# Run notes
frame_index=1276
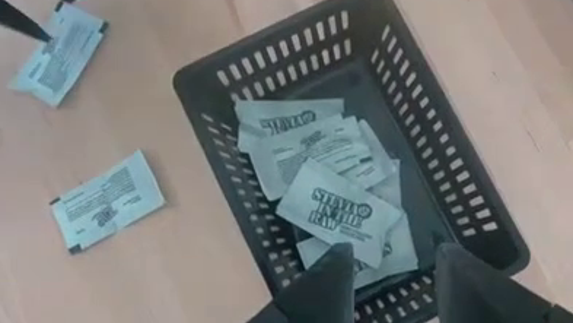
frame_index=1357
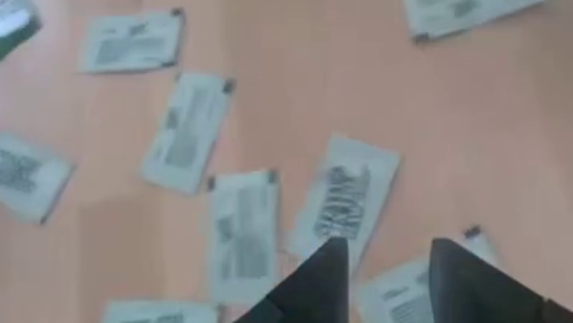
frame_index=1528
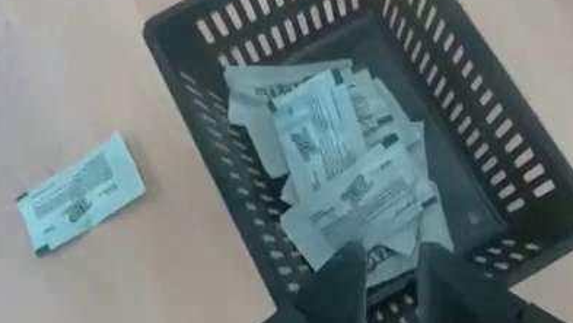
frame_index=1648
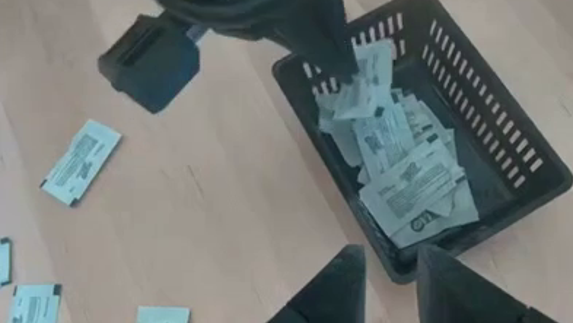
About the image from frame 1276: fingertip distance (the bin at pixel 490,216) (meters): 0.13
